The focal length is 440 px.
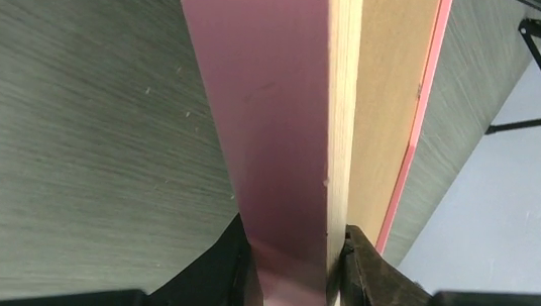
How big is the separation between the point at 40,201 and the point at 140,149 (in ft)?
0.204

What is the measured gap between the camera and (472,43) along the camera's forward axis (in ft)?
1.782

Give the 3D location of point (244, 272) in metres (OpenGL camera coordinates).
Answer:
(-0.006, -0.027, -0.097)

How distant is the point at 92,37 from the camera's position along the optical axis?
235 mm

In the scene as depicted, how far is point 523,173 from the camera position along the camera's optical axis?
2.384 feet

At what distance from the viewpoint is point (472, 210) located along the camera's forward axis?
754 millimetres

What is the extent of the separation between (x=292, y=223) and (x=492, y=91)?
685 mm

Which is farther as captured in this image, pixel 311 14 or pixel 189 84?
pixel 189 84

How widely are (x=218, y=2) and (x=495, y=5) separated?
58.0 centimetres

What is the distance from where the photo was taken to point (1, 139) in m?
0.228

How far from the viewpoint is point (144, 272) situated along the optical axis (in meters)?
0.337

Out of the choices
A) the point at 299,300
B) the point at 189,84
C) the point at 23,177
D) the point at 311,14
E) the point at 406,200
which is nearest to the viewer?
the point at 311,14

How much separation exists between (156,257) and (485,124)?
24.69 inches

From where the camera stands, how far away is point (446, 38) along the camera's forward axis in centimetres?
48.9

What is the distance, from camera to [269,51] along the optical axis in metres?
0.068

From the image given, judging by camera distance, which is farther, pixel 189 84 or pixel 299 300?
pixel 189 84

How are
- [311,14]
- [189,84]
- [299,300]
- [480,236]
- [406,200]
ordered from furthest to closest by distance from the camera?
[480,236], [406,200], [189,84], [299,300], [311,14]

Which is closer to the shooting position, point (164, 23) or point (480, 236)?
point (164, 23)

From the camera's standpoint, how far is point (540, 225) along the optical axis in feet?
2.274

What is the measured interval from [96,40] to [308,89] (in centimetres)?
19.6

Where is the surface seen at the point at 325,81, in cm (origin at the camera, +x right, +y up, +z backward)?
(0.9, 1.1, -6.9)

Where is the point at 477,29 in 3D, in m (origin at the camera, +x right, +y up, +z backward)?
(0.262, 0.156, -0.533)

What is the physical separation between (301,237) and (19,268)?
0.754ft
